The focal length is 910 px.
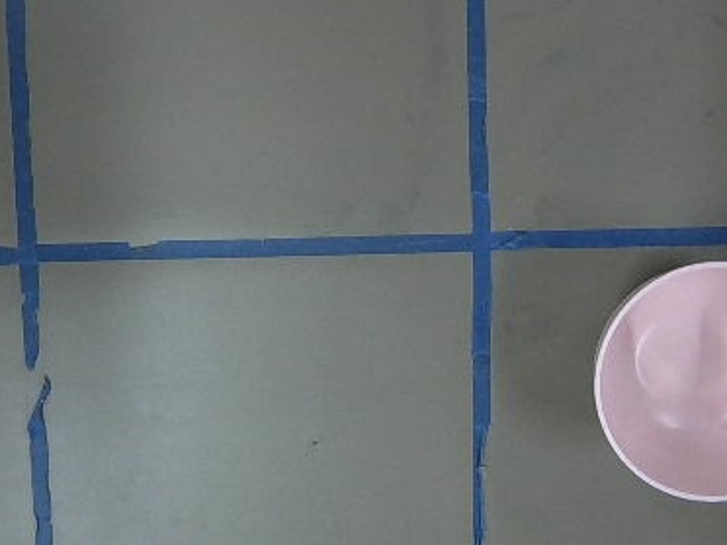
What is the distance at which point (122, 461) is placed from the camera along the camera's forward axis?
1.673 ft

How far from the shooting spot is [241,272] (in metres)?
0.494

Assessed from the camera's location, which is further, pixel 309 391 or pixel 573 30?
pixel 309 391

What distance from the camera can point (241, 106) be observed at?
0.482m

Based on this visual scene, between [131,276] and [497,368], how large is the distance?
0.671 feet

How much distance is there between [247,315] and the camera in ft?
1.629

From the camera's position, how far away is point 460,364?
1.634 ft

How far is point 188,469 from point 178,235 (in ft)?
0.427

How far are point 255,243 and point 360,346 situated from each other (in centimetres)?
8.0

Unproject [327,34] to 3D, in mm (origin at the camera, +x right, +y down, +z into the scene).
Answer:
(-19, -126, 475)

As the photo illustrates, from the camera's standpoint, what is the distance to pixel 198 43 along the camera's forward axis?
47.8 cm

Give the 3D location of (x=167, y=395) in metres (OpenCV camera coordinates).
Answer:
(-0.107, 0.067, 0.504)

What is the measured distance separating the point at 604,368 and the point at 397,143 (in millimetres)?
162

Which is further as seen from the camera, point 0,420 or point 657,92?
point 0,420

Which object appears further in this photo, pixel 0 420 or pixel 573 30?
pixel 0 420

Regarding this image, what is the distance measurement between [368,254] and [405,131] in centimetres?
6.9

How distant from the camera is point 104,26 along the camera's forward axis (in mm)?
478

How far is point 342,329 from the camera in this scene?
0.496 meters

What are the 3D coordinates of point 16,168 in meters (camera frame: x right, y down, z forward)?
(-0.184, -0.055, 0.489)

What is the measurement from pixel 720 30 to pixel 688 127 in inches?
2.11

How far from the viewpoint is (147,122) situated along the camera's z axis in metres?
0.484
